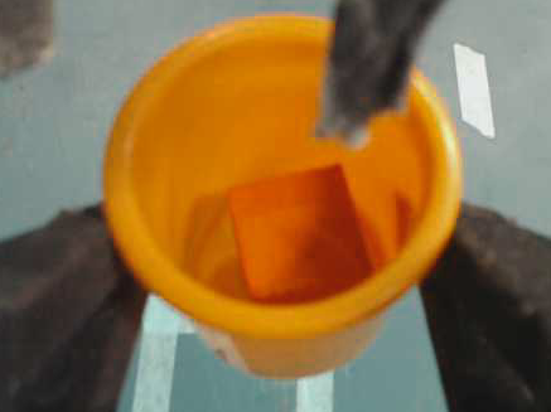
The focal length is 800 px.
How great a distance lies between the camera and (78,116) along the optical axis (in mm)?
302

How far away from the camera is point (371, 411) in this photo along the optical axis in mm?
257

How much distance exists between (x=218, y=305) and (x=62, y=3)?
0.252m

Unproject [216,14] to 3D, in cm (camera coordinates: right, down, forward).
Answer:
(-2.4, -7.7, 32.1)

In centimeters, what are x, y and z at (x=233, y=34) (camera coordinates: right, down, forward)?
(-0.7, -2.9, 13.3)

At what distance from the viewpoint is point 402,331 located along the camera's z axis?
268 millimetres

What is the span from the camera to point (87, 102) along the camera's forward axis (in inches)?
12.00

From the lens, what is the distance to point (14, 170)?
294mm

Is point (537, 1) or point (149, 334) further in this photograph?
point (537, 1)

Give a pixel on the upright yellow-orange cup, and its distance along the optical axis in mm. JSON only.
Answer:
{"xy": [276, 330], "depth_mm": 105}

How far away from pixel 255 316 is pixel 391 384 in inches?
6.53

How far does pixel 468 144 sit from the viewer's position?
29.7 cm

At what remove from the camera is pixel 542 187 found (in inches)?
11.40

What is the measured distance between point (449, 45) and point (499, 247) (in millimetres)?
227

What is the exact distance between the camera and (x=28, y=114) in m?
0.303

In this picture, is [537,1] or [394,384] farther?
[537,1]

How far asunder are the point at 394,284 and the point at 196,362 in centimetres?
16.8

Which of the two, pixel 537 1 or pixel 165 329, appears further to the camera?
pixel 537 1
